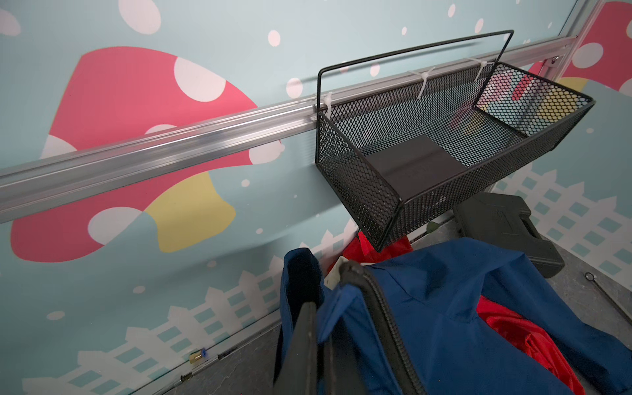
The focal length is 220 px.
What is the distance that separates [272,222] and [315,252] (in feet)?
0.51

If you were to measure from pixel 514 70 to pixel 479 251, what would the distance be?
293 millimetres

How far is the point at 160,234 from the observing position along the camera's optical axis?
0.29m

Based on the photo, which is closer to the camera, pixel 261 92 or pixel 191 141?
pixel 191 141

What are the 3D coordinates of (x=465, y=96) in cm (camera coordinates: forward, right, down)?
(41.2, 27.3, -16.6)

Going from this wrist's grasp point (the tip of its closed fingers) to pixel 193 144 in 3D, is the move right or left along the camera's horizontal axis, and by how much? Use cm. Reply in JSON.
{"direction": "left", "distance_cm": 12.6}

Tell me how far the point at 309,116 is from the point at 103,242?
0.28m

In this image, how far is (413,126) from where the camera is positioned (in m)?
0.39

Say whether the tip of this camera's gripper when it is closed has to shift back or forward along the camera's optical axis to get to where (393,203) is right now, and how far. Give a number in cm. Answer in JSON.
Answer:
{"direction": "forward", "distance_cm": 9.7}

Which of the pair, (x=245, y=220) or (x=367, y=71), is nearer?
(x=367, y=71)

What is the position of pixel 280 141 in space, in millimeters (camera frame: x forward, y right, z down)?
(313, -54, -67)

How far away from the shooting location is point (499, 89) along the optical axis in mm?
395

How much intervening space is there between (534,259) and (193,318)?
74.4cm

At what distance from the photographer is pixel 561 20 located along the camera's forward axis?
1.597ft

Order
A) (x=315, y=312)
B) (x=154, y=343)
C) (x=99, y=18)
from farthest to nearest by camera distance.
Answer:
(x=154, y=343)
(x=99, y=18)
(x=315, y=312)

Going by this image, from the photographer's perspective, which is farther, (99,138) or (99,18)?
(99,138)

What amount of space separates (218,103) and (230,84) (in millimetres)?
24

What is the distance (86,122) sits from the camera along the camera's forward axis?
19.9cm

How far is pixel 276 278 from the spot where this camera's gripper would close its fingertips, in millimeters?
407

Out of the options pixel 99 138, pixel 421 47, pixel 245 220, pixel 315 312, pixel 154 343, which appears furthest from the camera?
pixel 154 343

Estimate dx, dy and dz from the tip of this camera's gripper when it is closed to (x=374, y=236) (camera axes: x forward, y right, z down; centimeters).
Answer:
(14.3, 6.0, -0.5)

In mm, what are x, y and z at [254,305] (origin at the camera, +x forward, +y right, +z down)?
(478, -139, 231)

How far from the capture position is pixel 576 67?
52.1cm

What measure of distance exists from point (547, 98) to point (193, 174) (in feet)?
1.73

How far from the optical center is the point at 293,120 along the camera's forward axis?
26.4cm

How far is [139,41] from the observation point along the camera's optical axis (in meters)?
0.19

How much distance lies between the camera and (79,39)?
0.17 metres
